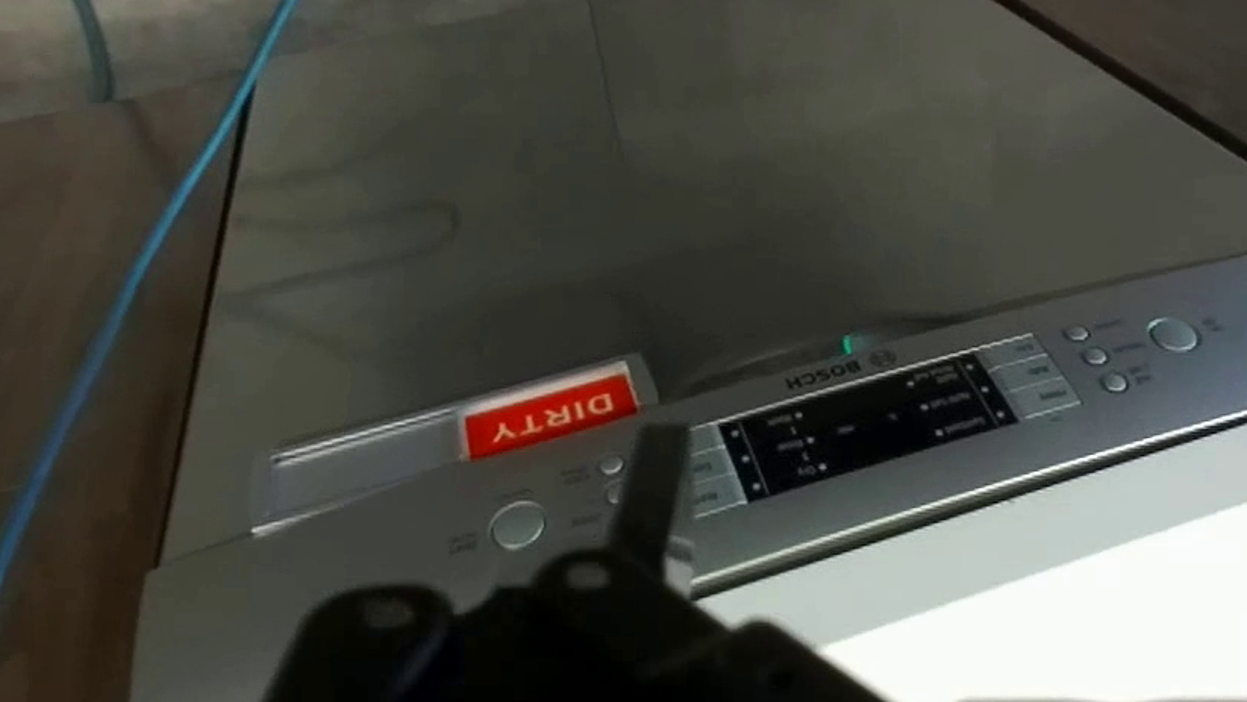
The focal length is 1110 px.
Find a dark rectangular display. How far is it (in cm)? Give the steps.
Location: (878, 420)
Edges: (733, 463), (993, 385)
Span in the image = √((993 - 733)² + (463 - 385)²) = 271 px
Physical span ≈ 11.9 cm
Depth = focal length × physical span / span in the image = 1110 × 11.9 / 271 = 48.7 cm
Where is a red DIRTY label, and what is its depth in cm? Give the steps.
Location: (594, 402)
Edges: (466, 439), (632, 392)
Span in the image = √((632 - 466)² + (439 - 392)²) = 173 px
Physical span ≈ 7.6 cm
Depth = focal length × physical span / span in the image = 1110 × 7.6 / 173 = 48.8 cm
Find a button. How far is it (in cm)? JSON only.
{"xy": [520, 519], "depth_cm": 44.6}
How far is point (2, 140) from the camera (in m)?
0.900
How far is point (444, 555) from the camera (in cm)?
43.6
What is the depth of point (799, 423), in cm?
47.4
